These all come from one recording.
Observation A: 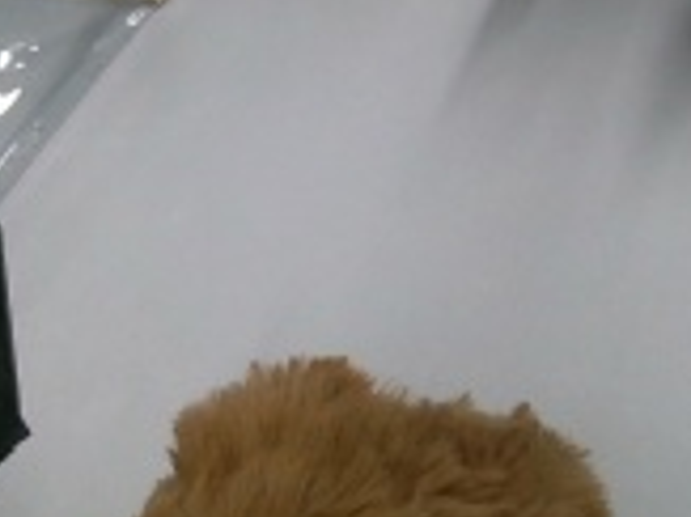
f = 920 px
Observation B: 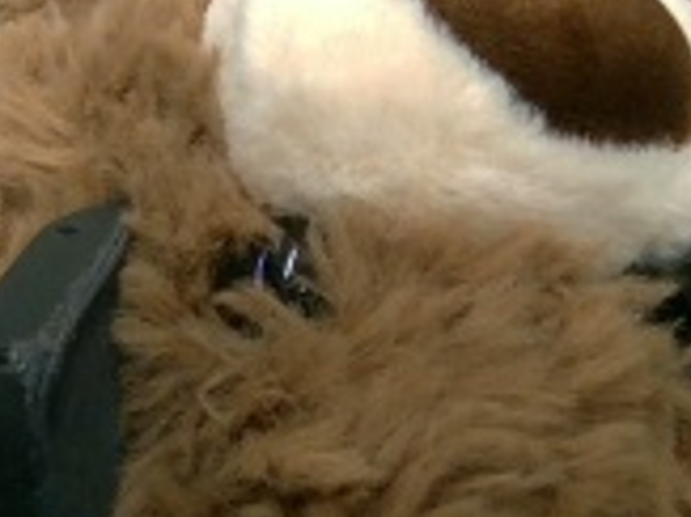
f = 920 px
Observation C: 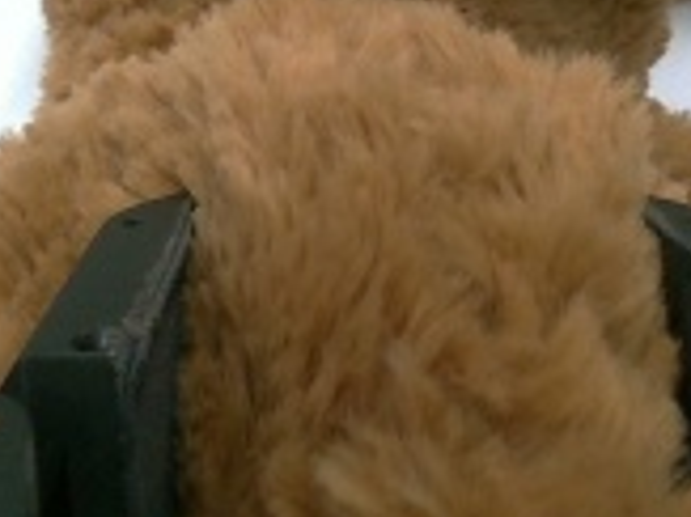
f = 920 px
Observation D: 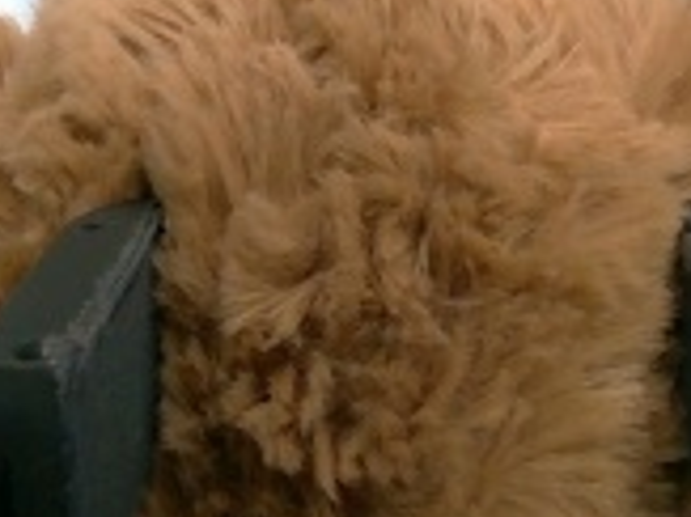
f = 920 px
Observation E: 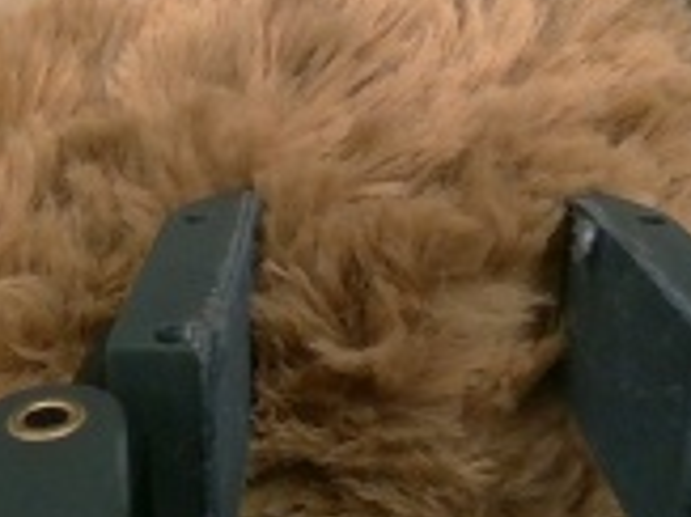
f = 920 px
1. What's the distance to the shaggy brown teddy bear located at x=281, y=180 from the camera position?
Close to 4.2 inches.
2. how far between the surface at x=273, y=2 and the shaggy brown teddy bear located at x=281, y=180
It's about 1.2 inches.
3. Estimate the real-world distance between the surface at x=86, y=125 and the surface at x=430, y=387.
That's roughly 2.1 inches.
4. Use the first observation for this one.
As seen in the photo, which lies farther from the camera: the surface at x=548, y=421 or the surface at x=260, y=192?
The surface at x=260, y=192, I'd say.
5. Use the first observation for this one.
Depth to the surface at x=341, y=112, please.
Roughly 13.1 inches from the viewpoint.
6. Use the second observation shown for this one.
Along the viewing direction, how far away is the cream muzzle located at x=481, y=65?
Looks like 3.5 inches.
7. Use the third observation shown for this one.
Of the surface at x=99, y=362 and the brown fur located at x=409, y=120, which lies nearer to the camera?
Going with the surface at x=99, y=362.
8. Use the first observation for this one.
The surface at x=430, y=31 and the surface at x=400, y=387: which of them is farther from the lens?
The surface at x=430, y=31 is farther.
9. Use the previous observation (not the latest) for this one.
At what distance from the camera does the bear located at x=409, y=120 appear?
3.5 inches or so.
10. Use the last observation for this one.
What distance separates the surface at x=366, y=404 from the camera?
Close to 4.0 inches.
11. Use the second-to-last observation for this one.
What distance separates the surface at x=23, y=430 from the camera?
Close to 2.6 inches.
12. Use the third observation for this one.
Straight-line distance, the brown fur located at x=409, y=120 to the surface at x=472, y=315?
1.0 inches or so.
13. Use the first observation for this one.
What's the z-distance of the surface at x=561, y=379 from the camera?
Looks like 10.1 inches.
